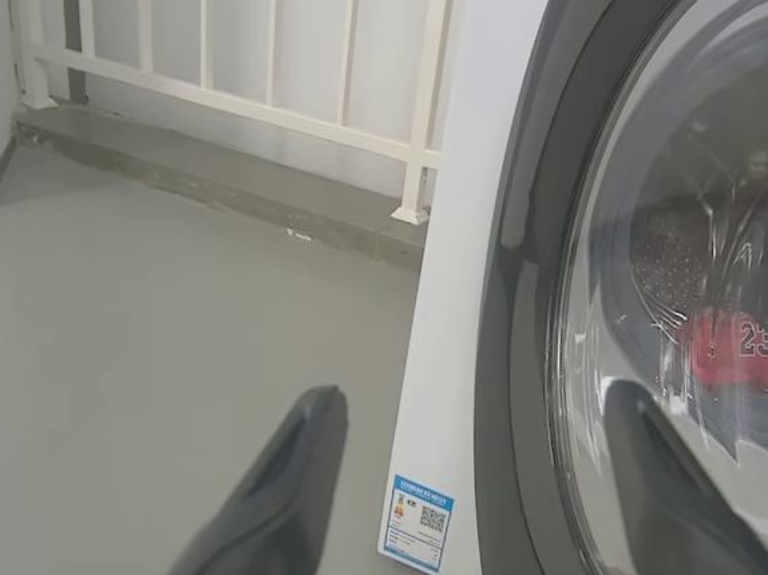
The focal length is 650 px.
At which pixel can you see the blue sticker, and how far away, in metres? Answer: (419,523), 0.70 metres
